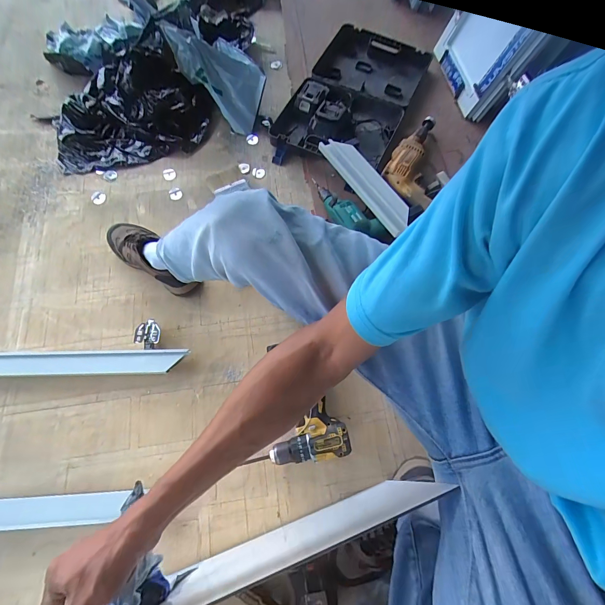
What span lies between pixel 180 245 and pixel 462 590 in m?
0.542

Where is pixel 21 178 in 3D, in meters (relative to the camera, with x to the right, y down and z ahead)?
(-0.752, -0.330, 0.867)

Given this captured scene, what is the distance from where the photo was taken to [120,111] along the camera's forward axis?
2.969 ft

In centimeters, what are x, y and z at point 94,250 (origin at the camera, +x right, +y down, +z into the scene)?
(-51.4, -12.8, 80.4)

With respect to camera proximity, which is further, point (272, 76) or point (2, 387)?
point (272, 76)

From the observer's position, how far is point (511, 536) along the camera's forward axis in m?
0.298

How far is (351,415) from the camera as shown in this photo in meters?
0.686

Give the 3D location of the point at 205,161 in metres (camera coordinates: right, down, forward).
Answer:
(-0.271, -0.393, 0.904)

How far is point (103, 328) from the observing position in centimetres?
74.0

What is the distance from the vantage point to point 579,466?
0.220 metres

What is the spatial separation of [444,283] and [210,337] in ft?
1.957

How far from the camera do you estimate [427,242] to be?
242 millimetres

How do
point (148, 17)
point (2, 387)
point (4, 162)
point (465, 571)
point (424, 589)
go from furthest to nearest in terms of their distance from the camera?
1. point (148, 17)
2. point (4, 162)
3. point (2, 387)
4. point (424, 589)
5. point (465, 571)

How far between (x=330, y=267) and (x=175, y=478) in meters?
0.259

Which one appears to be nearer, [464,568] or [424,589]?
[464,568]

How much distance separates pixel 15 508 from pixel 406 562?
67.5 cm

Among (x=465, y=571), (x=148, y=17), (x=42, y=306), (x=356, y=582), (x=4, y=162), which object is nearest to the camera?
(x=465, y=571)

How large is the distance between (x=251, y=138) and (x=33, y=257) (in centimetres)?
64.5

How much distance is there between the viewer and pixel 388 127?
0.915 m

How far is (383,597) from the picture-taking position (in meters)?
0.522

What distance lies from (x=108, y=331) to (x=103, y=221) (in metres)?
0.301

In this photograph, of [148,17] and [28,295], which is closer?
[28,295]

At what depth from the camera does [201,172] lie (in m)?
0.890
